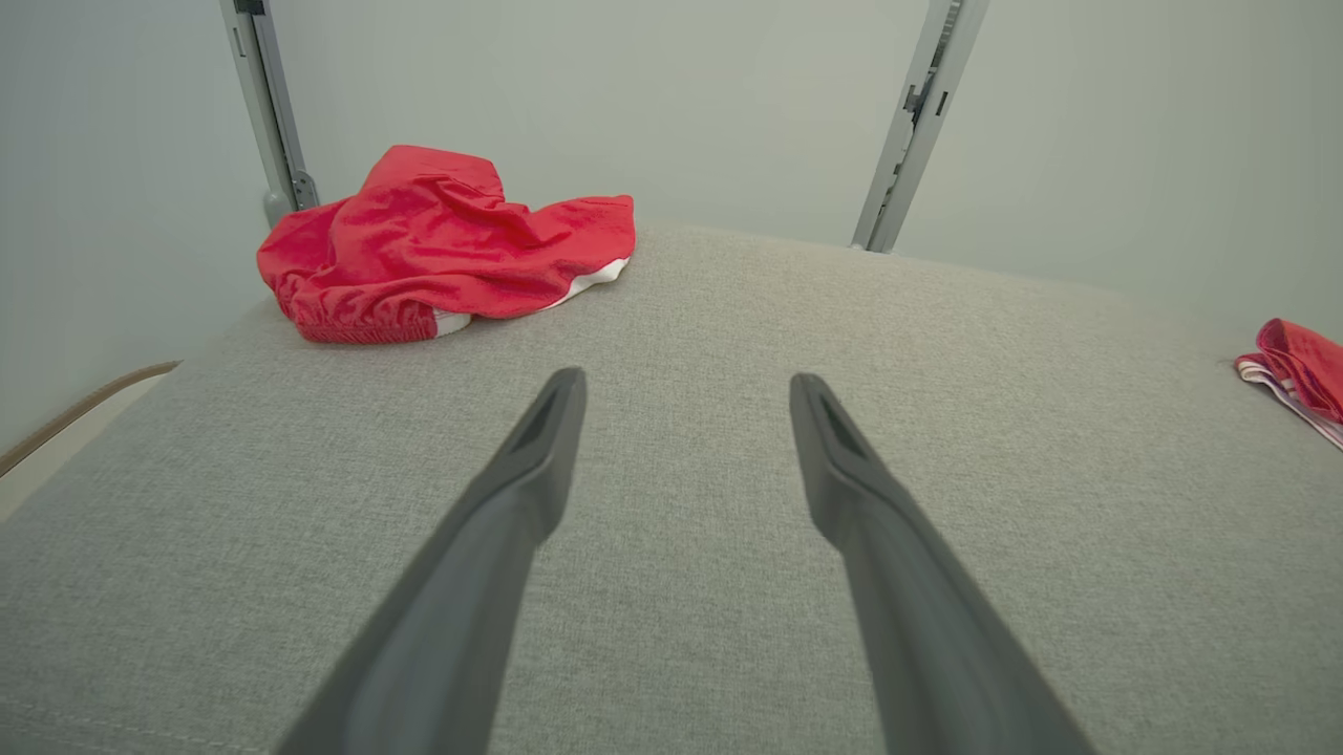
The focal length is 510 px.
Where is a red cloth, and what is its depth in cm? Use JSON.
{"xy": [417, 247], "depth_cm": 32.3}
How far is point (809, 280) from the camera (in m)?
0.432
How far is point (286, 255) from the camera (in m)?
0.336
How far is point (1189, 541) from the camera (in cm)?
25.5
